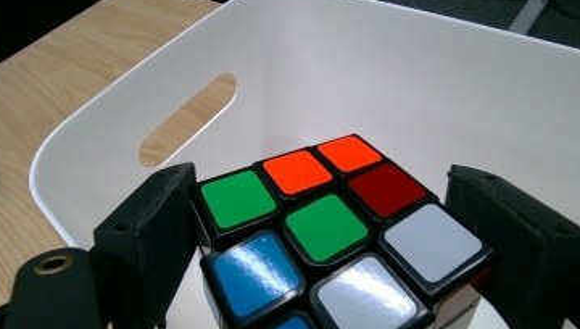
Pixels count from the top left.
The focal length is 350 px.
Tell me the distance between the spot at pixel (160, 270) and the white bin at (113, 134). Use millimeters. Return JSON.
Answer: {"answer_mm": 134}
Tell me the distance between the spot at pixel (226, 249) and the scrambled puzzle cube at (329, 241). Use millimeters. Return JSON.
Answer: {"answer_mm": 24}
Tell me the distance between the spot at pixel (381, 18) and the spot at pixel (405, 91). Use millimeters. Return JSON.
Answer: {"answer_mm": 46}
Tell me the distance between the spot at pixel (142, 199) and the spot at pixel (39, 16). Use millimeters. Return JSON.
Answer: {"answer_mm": 1069}
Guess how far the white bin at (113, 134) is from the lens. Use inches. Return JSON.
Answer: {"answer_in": 7.3}
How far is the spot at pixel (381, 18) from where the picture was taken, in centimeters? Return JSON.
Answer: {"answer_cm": 19.3}
